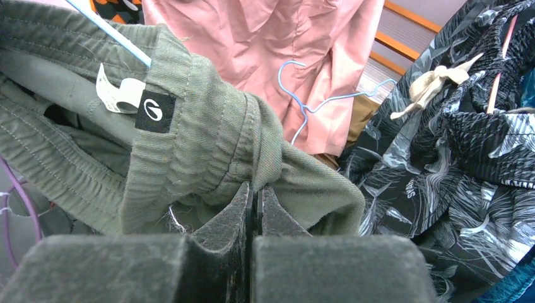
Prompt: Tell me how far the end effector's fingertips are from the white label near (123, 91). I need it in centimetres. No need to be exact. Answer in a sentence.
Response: The separation between the fingertips and the white label near (123, 91) measures 10 centimetres.

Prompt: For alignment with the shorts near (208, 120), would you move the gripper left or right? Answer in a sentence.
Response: Relative to the end effector, the shorts near (208, 120) falls on the left.

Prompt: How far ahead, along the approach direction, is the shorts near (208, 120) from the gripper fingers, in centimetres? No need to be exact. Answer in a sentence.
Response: Along where the gripper points, the separation between its tips and the shorts near (208, 120) is 2 centimetres.

